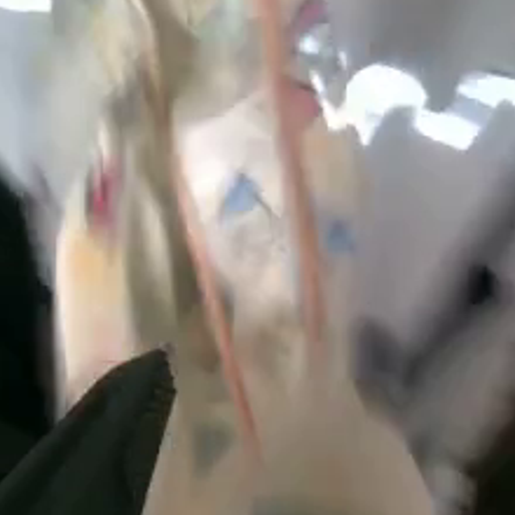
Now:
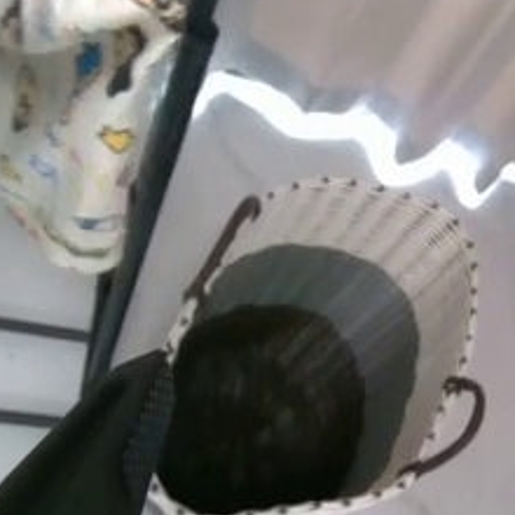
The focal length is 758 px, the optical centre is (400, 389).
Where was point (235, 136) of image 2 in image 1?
[500, 152]
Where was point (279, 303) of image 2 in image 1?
out of view
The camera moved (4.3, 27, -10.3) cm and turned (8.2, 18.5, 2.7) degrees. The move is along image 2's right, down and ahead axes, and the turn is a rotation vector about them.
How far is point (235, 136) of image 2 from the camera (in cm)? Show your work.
Match in image 1: (500, 152)
Lens distortion: small
Corrected for the turn = (500, 152) rotated by (-8.2, -18.5, -2.7) degrees = (245, 267)
Disparity in y = 267 - 136 = 131 px
Pixels from centre = 267 - 389 = -122 px
Depth = (focal length × move down - pixels from centre × move ahead) / disparity = (758 × 27 - (-122) × (-10.3)) / 131 = (20466 - 1256.6) / 131 = 19209.4 / 131 = 146.6 cm
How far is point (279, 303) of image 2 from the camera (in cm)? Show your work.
Match in image 1: out of view, so can't triangulate
Depth by eye ≈ 117.6 cm
